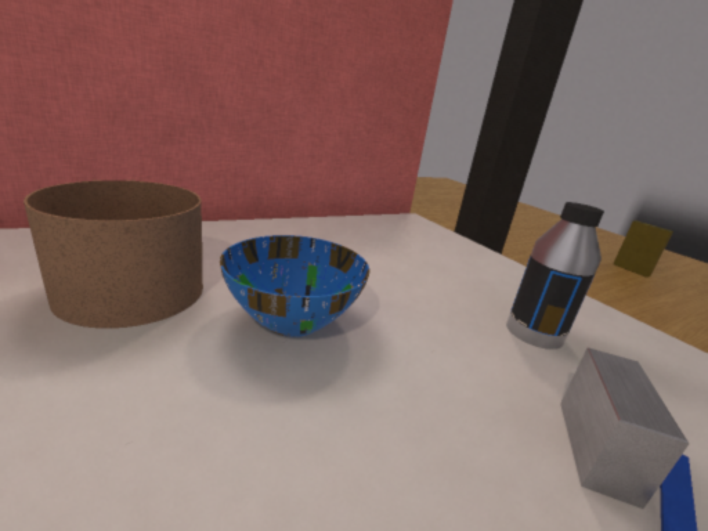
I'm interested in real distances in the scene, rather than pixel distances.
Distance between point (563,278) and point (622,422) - 14.8 cm
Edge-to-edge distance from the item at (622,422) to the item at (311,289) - 16.1 cm
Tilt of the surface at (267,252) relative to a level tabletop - 68°
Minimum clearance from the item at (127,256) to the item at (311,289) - 2.9 cm
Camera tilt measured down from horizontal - 24°
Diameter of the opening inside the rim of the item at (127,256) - 11.7 cm
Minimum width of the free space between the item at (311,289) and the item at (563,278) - 15.1 cm
